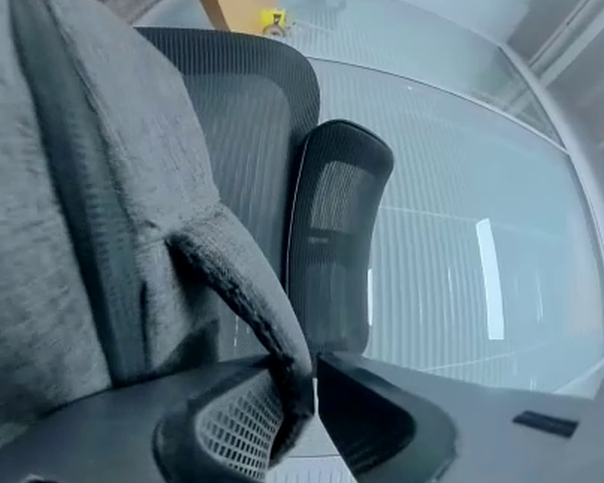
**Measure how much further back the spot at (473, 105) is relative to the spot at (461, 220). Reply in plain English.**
The range offset of the spot at (473, 105) beyond the spot at (461, 220) is 15.3 cm.

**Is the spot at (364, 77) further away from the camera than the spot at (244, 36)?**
yes

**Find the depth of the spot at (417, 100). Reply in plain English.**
The camera is separated from the spot at (417, 100) by 62.9 cm.

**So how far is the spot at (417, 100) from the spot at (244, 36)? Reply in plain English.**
The distance from the spot at (417, 100) to the spot at (244, 36) is 67.9 cm.

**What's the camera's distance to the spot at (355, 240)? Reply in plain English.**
Looking through the camera, the spot at (355, 240) is about 32.6 cm away.

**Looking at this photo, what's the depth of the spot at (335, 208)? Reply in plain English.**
By my estimate, the spot at (335, 208) is 29.1 cm from the camera.

